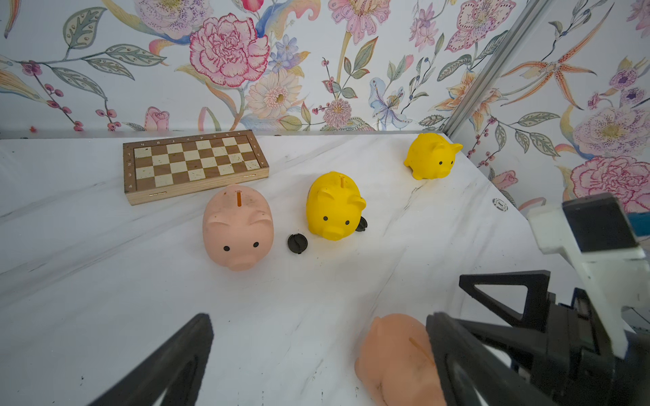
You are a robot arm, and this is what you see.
Which direction, left or right, aligns the end effector with the chessboard located at (193, 163)?
left
